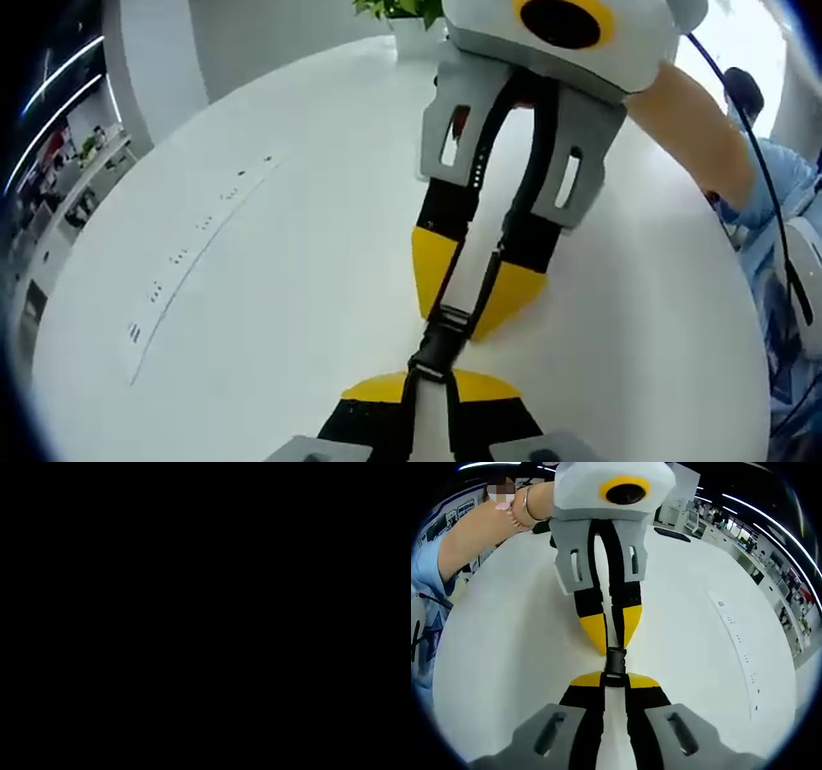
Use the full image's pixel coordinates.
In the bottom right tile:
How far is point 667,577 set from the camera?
0.766ft

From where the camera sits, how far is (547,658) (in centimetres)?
12.3

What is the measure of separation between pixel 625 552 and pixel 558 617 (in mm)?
107

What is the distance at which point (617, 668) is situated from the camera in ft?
0.39

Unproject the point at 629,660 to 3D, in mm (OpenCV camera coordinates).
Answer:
(13, 47, 134)

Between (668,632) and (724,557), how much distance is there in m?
0.62

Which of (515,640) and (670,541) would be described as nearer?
(515,640)

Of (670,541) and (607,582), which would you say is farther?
(670,541)

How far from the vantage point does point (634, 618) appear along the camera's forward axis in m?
0.12

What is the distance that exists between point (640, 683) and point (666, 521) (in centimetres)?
422.9

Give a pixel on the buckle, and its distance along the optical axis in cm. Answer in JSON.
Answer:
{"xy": [615, 663], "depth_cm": 12.2}

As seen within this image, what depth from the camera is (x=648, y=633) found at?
0.16 metres

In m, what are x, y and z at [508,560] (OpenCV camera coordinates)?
(-0.251, -0.128, 0.224)

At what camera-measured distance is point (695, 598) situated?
0.21m

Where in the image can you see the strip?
(739, 645)

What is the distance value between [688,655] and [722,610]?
14.3cm

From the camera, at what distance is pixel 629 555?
10.2 centimetres

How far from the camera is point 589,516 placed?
73 millimetres
